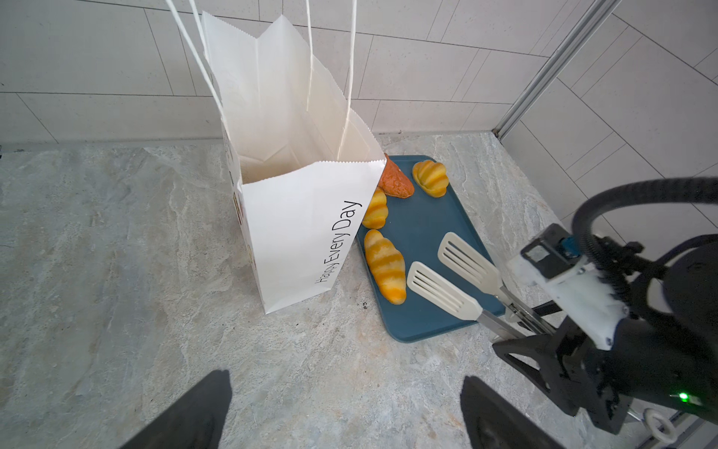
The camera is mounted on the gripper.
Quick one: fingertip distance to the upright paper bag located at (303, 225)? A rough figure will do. About 0.15 m
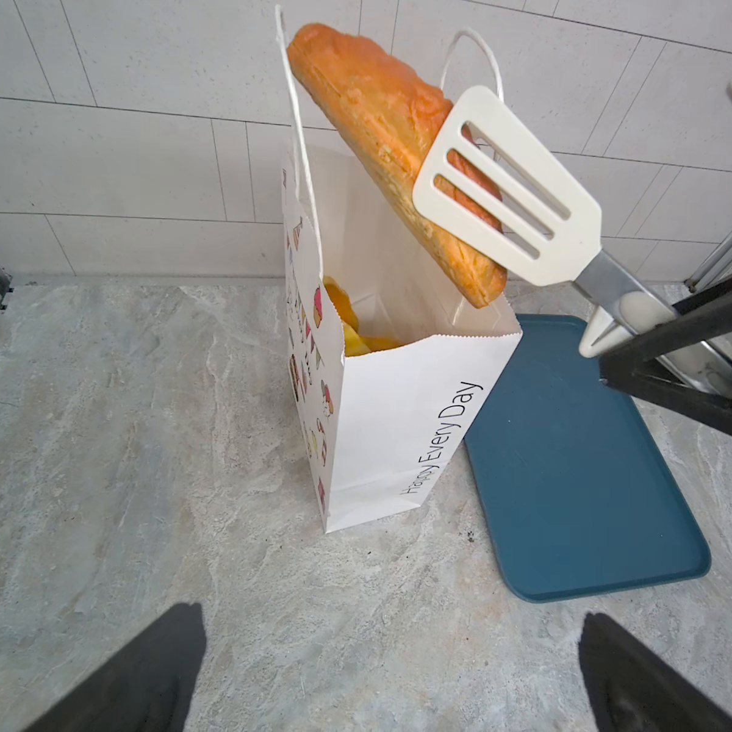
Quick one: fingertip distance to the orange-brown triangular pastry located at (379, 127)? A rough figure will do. About 0.19 m
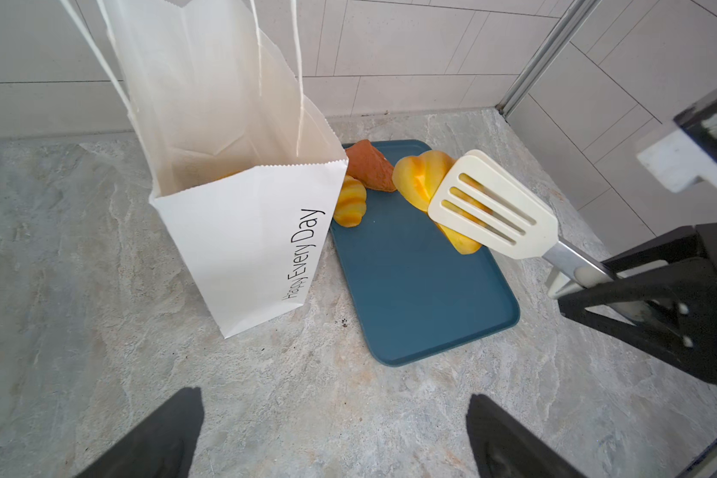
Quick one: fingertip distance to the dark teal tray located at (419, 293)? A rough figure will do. About 0.38 m
